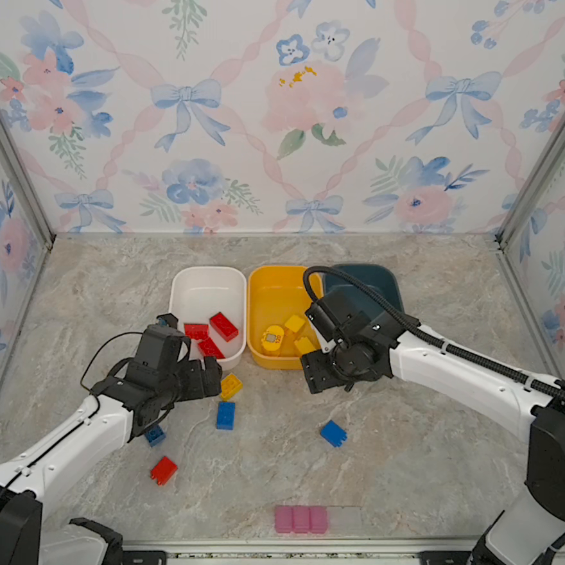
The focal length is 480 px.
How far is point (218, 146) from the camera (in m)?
1.07
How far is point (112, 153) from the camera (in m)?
1.08
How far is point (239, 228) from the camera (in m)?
1.25
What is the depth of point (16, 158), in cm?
106.8
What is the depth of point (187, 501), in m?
0.83
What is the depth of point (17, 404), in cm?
94.4
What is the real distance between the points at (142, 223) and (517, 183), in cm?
92.7
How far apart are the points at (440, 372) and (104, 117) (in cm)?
83.3
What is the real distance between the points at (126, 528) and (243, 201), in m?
0.76
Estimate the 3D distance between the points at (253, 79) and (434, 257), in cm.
61.8
